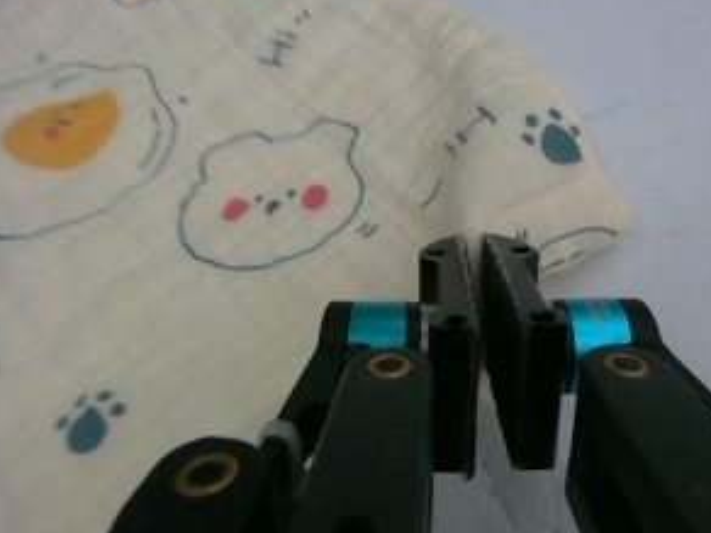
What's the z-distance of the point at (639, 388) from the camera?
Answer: I'd estimate 6.0 centimetres.
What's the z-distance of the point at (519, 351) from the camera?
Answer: I'd estimate 7.3 centimetres.
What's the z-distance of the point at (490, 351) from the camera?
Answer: I'd estimate 8.9 centimetres.
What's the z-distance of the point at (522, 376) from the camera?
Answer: I'd estimate 7.3 centimetres.
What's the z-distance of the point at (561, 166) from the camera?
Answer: I'd estimate 11.1 centimetres.
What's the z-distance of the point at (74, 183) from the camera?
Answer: I'd estimate 17.7 centimetres.
